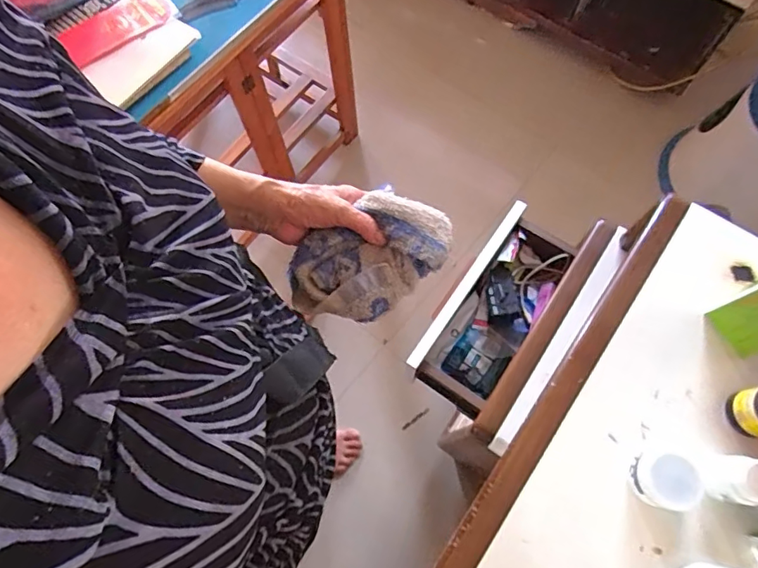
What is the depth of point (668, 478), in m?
0.467
